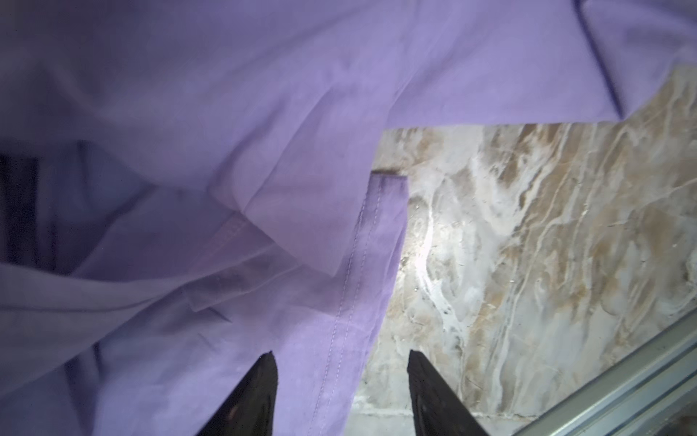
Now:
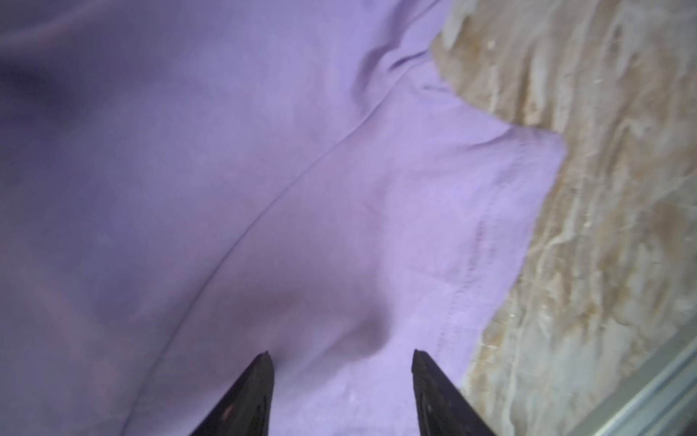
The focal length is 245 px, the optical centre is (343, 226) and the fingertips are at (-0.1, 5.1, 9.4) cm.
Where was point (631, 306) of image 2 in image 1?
[618, 297]
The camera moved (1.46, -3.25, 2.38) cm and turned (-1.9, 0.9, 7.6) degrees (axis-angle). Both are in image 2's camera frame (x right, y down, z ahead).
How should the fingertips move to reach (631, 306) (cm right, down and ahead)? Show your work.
Match in image 1: (618, 297)
Lens distortion: small
Without the rotation = (618, 297) rotated by (1.9, -0.9, -7.6) degrees = (614, 251)
Parallax in y = 251 - 306 = -55 px
Pixels from centre = 251 - 226 = 25 px
Depth = (focal length · move down - pixels from centre · move ahead) / parallax = (245 · (-3.25) - 25 · 2.38) / (-55) = (-796.25 - 59.5) / (-55) = -855.75 / (-55) = 15.6 cm
Right of the camera ≈ 18.4 cm
Down from the camera ≈ 4.7 cm
From the fingertips = (right, down, depth) - fingertips = (18.4, 4.7, 15.6) - (-0.1, 5.1, 9.4) = (18.5, -0.4, 6.2) cm
Would the fingertips close on that exact spot? no
